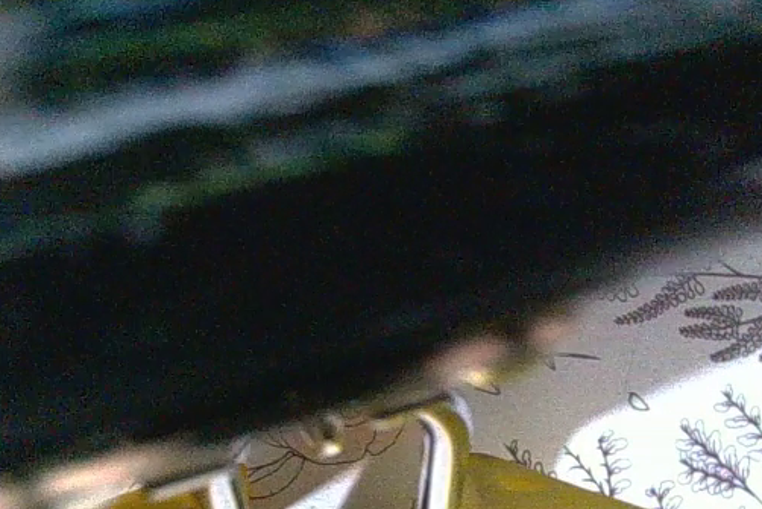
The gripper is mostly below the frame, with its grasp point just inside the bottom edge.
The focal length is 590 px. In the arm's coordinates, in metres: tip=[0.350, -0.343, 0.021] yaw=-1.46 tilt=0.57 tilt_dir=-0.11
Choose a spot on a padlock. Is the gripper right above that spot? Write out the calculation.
Padlock: pixel (434, 505)
Going straight down, the gripper lands at: (348, 480)
Offset right in the picture ≈ 0.011 m
Offset up in the picture ≈ -0.002 m
Picture right, in the arm's axes = (cos(yaw), sin(yaw)) = (cos(-1.46), sin(-1.46)) = (0.111, -0.994)
Picture up, in the arm's axes = (-sin(yaw), cos(yaw)) = (0.994, 0.111)
Move = offset right * picture right + offset up * picture up = 0.011 * (0.111, -0.994) + (-0.002) * (0.994, 0.111) = (-0.001, -0.011) m
Goal = tip + move = (0.350, -0.343) + (-0.001, -0.011) = (0.349, -0.354) m
Distance to move = sqrt((-0.001)^2 + (-0.011)^2) = 0.011 m
Lined up (within 0.02 m)? 0.011 < 0.02, so yes
